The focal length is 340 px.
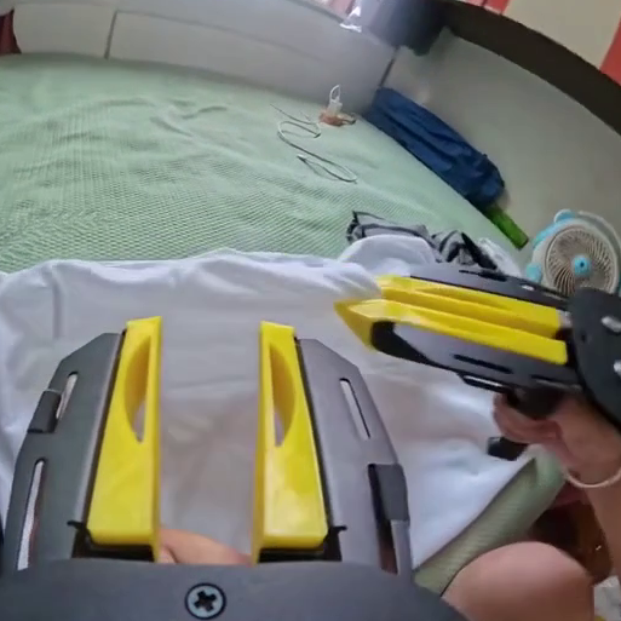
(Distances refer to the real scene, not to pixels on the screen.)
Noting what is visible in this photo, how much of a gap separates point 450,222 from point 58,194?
1096mm

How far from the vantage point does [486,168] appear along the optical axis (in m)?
1.473

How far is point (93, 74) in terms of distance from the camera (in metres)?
0.863

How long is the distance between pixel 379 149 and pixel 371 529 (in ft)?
5.060

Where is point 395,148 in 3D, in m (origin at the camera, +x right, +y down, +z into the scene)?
(0.442, -0.774, 1.577)

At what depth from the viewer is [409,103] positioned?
66.45 inches

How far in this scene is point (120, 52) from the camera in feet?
3.648

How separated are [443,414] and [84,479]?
0.436m

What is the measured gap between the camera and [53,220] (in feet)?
1.153

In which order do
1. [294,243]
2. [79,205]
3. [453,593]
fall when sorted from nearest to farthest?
[453,593], [79,205], [294,243]

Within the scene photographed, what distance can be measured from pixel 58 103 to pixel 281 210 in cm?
65.9

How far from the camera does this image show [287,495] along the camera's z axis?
0.068 meters

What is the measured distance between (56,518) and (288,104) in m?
1.604

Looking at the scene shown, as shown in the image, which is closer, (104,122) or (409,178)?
(104,122)

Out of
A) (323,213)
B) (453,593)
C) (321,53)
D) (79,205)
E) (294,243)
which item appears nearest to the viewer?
(453,593)

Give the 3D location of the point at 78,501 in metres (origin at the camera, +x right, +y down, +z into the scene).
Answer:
(-0.046, 0.040, 0.051)

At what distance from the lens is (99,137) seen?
21.74 inches

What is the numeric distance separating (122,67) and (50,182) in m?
1.049

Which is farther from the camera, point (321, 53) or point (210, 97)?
point (321, 53)

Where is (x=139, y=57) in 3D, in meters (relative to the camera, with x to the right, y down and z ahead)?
(-0.671, -1.177, 1.174)

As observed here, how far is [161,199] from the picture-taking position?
480mm

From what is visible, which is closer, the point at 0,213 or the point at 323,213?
the point at 0,213

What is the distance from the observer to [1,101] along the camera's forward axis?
54.0 centimetres
